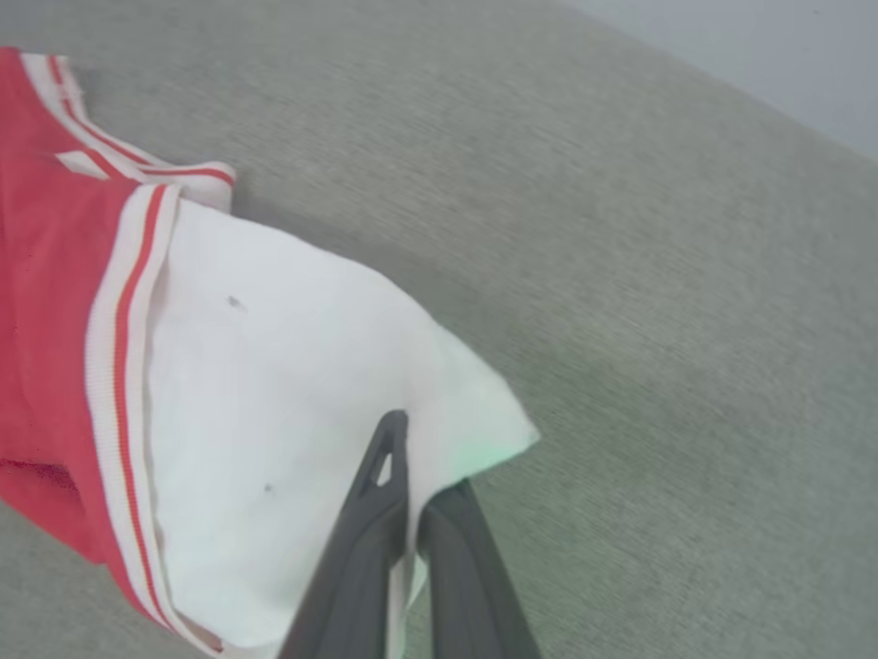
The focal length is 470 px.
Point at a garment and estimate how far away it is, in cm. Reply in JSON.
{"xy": [148, 362], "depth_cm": 13.7}
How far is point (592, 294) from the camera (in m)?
0.199
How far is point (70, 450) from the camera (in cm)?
13.7
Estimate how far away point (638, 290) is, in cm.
20.1
